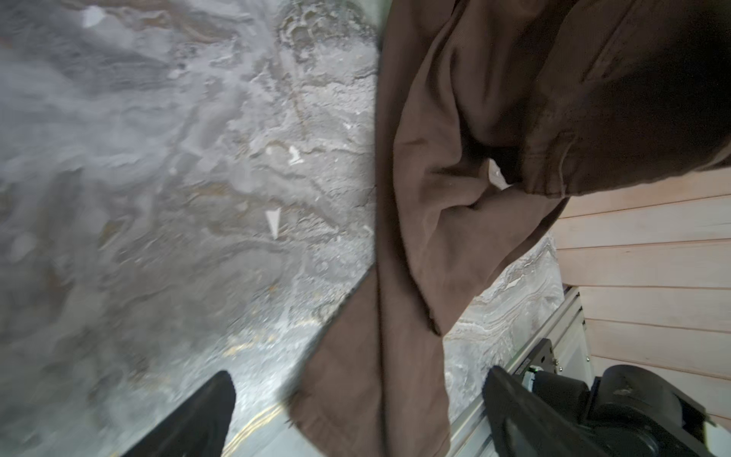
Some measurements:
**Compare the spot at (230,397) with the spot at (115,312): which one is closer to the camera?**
the spot at (230,397)

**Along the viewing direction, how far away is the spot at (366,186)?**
about 228 mm

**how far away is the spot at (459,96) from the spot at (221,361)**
about 282 mm

